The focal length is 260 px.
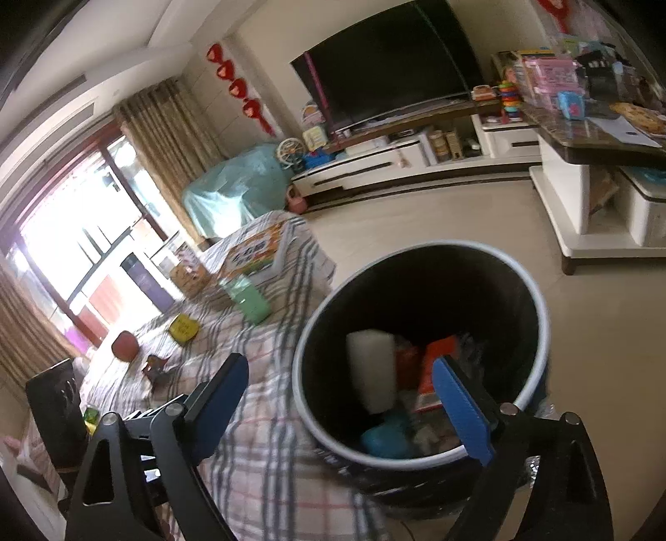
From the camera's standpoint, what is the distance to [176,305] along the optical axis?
60.2cm

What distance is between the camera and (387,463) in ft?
0.379

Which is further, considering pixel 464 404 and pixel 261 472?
pixel 261 472

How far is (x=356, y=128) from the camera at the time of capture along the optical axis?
1.616 metres

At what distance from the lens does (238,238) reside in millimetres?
705

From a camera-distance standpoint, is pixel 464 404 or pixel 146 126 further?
pixel 146 126

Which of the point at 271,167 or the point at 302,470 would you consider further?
the point at 271,167

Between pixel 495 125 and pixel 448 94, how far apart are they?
1.147 ft

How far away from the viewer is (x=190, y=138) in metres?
2.170

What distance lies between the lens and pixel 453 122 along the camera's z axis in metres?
1.258

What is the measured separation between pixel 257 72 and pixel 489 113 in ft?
6.487

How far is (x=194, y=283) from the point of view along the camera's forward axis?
0.552 metres

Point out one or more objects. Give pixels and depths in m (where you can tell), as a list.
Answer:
- flat orange snack box (254, 249): 0.487 m
- green carton (246, 301): 0.312 m
- red milk carton (429, 380)
- small yellow box (182, 328): 0.382 m
- trash bin (537, 308): 0.131 m
- white foam block (371, 374): 0.239 m

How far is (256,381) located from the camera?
0.840 feet

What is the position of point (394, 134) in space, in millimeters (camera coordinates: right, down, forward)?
(375, -1005, 1461)

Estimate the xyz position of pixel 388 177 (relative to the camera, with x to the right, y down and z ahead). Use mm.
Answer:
(348, -736, 1614)

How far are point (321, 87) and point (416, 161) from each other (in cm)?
87.1

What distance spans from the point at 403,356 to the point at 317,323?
101 mm
